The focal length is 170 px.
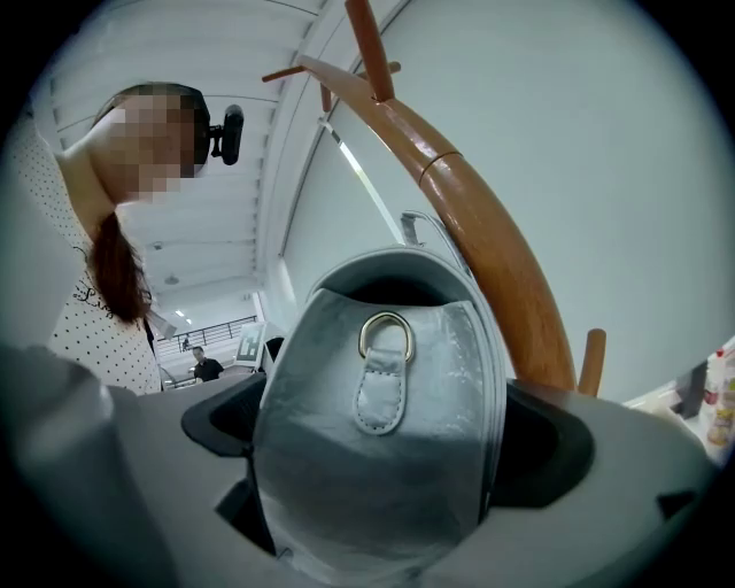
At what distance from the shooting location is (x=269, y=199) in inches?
57.84

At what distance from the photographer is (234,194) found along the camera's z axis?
1.384 metres

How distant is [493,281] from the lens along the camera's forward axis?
0.233 ft

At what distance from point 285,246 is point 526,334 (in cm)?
234.2

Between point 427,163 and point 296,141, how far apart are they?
1550mm

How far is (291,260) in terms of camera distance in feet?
6.381

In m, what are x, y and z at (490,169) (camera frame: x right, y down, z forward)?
(0.355, -0.360, 0.378)

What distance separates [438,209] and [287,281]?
2365mm

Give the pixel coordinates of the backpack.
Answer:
[379, 459]

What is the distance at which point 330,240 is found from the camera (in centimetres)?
114.5

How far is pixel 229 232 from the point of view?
1753 millimetres

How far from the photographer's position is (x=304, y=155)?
111.4 centimetres

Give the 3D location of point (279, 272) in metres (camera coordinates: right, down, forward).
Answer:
(-1.191, -0.273, 2.169)

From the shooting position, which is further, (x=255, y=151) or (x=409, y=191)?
(x=255, y=151)

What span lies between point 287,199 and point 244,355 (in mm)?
1710

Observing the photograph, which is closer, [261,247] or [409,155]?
[409,155]

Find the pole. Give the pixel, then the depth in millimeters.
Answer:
(484,230), 70 millimeters

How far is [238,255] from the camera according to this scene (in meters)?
2.195

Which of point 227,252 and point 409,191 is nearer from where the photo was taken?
point 409,191
